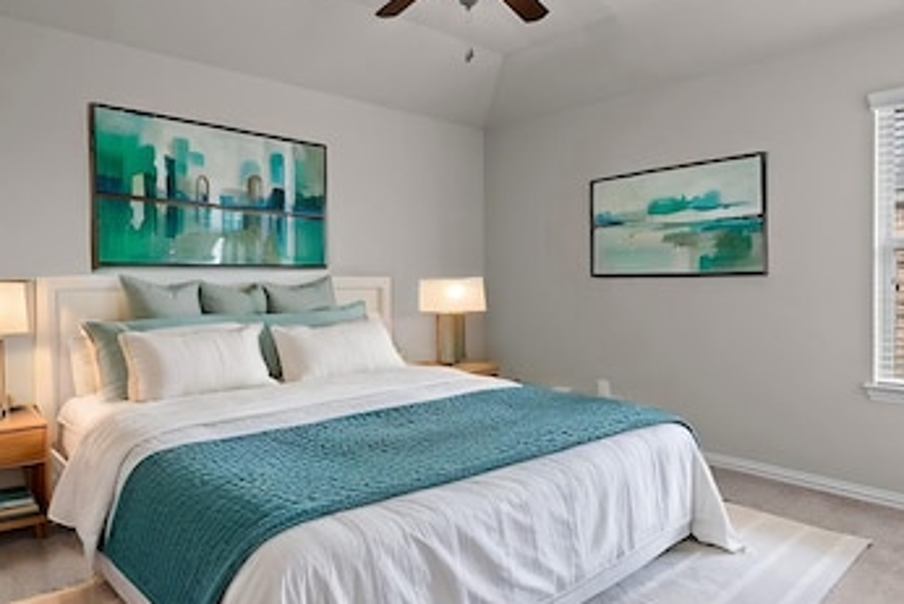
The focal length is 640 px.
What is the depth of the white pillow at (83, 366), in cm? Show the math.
Endpoints: (80, 328), (84, 396)
True size ~ 36.8 cm
Size in pixels = sqrt((84 - 80)**2 + (396 - 328)**2) = 68 px
Depth = focal length * true size / size in pixels = 640 * 36.8 / 68 = 346.4 cm
